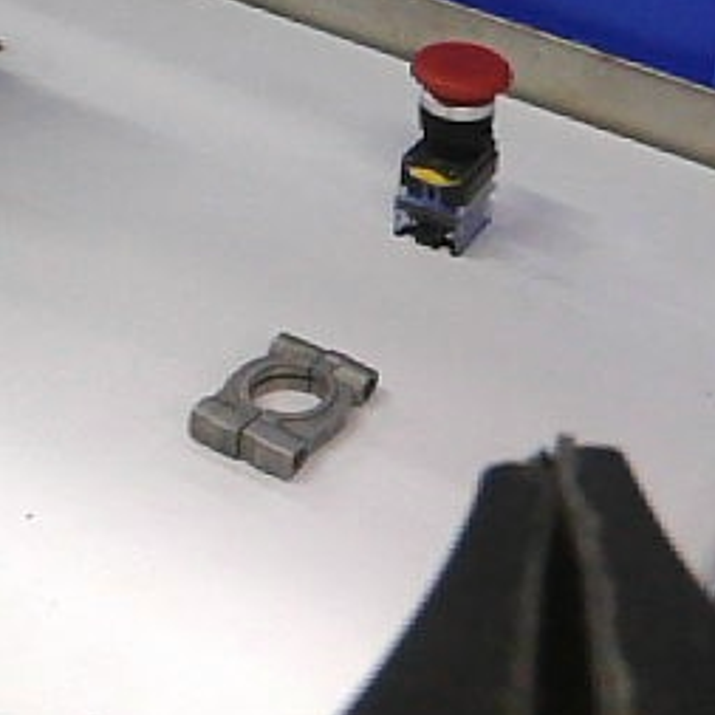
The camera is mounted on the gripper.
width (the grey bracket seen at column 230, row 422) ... 5.0 centimeters
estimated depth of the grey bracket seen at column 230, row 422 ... 43.7 centimeters
